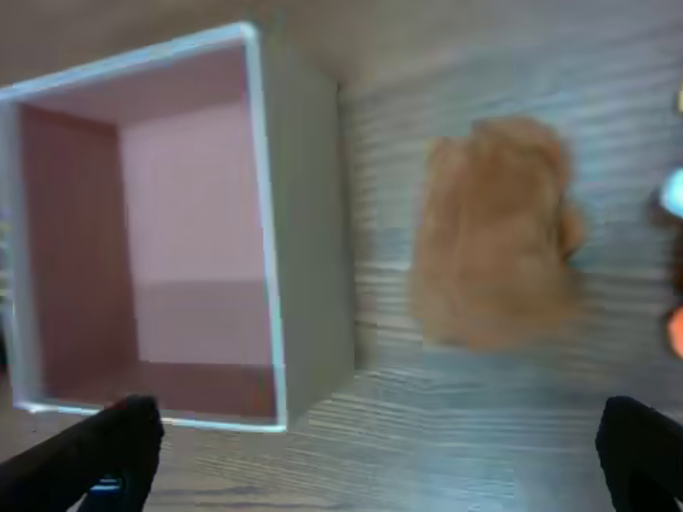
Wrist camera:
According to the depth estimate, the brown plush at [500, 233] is 10.1 inches from the camera.
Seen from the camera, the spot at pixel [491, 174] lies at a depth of 10.2 inches.
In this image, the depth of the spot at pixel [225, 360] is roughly 14.0 inches.
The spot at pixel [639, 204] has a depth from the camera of 9.3 inches.
